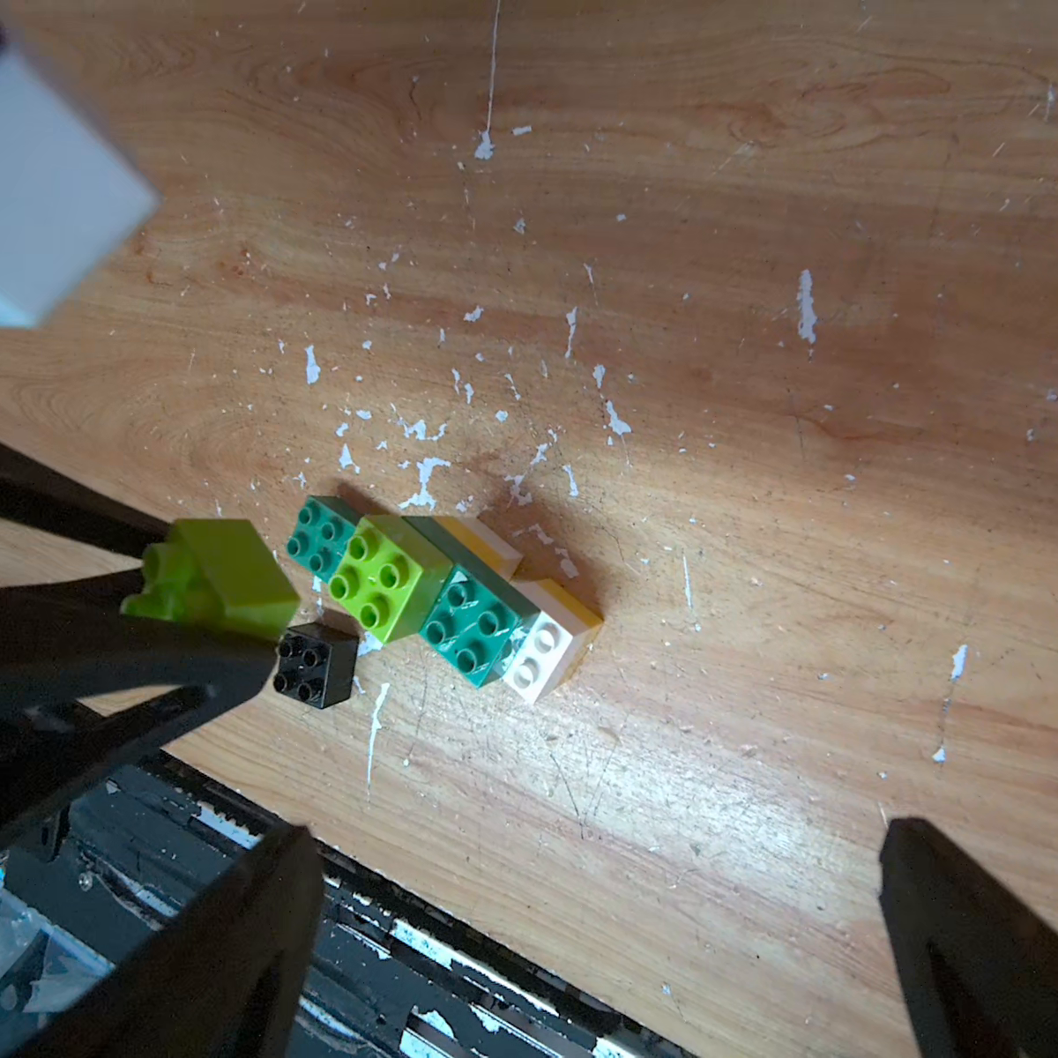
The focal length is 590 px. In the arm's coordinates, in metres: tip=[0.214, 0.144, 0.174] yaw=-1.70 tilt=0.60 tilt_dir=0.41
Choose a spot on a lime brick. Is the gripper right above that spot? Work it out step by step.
Lime brick: pixel (214, 582)
Where the gripper would land: (731, 664)
Error right in the image ≈ -0.101 m
Error up in the image ≈ 0.036 m
Image right, in the arm's axes = (cos(yaw), sin(yaw)) = (cos(-1.70), sin(-1.70)) = (-0.129, -0.992)
Image up, in the arm's axes = (-sin(yaw), cos(yaw)) = (0.992, -0.129)
Move = error right · image right + error up · image up = -0.101 · (-0.129, -0.992) + 0.036 · (0.992, -0.129) = (0.049, 0.096) m
New position = tip + move = (0.214, 0.144) + (0.049, 0.096) = (0.263, 0.240) m
Distance to move = √(0.049² + 0.096²) = 0.108 m
Lined up (within 0.02 m)? 0.108 ≥ 0.02, so no
